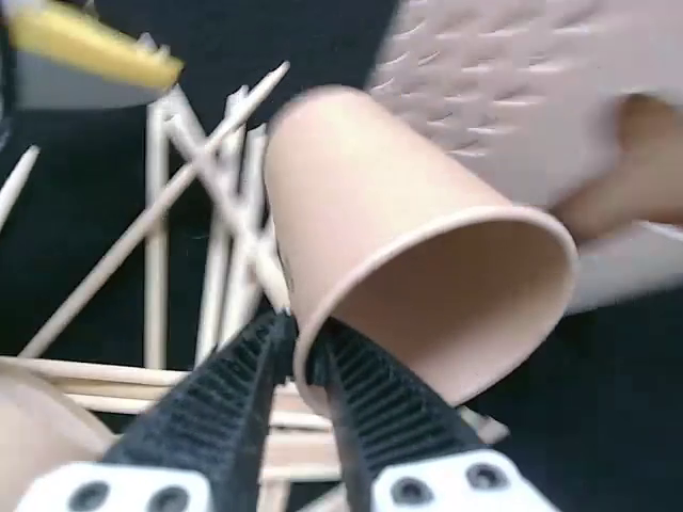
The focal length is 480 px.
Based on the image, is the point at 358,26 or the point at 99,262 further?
the point at 358,26

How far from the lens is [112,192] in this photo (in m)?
0.21

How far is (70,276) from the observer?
0.20m

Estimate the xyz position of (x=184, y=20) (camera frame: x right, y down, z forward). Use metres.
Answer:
(-0.075, -0.114, 0.243)

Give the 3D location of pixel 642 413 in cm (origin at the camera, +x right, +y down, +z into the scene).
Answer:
(14.4, 7.7, 22.7)

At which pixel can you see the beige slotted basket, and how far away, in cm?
(534,97), 15.3 cm

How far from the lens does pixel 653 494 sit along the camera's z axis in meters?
0.22

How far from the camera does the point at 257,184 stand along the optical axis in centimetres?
22.5

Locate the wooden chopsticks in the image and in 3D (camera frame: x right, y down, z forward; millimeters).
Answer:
[161,234], at (-76, -7, 212)

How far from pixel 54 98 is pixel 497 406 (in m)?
0.21

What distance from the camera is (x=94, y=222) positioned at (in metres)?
0.21

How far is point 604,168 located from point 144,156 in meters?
0.19

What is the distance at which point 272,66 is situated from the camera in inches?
9.64

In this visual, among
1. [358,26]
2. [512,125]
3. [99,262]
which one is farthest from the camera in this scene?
[358,26]

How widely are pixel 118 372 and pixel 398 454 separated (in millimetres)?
144

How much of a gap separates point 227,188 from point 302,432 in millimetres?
111

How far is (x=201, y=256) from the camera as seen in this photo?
0.695ft

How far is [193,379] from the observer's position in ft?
0.33

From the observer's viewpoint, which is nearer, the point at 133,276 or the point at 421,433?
the point at 421,433
